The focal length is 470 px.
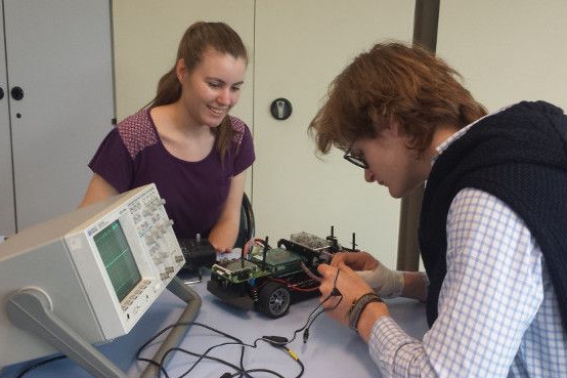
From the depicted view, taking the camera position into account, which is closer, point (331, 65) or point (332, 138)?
point (332, 138)

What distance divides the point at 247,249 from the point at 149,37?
1741 mm

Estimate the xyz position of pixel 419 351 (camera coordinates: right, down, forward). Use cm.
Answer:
(22, 26, 77)

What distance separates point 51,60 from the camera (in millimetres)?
2677

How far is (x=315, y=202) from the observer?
2.61m

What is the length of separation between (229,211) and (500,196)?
1.26 m

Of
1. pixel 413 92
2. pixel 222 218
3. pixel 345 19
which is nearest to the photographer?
pixel 413 92

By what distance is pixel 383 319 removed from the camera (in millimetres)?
897

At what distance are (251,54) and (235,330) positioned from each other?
1.77 metres

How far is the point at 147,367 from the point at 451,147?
26.7 inches

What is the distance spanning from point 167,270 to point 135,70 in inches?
75.0

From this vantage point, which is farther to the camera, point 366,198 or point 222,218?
point 366,198

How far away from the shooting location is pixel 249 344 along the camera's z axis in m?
0.97

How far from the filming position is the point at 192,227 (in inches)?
68.9

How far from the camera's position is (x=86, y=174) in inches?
111

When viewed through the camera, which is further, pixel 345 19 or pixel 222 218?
pixel 345 19

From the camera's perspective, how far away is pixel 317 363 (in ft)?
3.02

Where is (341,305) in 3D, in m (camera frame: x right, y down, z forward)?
(0.12, 0.24, 0.98)

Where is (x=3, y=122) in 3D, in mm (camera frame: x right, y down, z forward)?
(-1645, -391, 2747)

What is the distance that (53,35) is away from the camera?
104 inches

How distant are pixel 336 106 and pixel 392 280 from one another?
0.46 m

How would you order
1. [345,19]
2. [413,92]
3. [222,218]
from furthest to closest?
1. [345,19]
2. [222,218]
3. [413,92]

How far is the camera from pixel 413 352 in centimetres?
77
